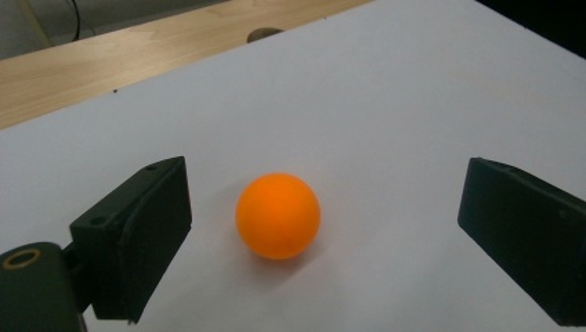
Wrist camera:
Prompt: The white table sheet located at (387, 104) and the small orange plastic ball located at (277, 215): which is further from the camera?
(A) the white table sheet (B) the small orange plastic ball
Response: A

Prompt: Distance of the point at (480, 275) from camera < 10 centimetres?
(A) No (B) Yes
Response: A

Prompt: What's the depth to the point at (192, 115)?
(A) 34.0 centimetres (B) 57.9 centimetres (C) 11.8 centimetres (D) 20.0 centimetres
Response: D

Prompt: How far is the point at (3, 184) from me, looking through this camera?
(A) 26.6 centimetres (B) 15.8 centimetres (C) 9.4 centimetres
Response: B

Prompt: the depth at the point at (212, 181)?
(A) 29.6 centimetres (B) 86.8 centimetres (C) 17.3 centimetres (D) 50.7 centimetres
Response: C

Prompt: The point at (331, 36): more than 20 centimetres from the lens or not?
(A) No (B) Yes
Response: B

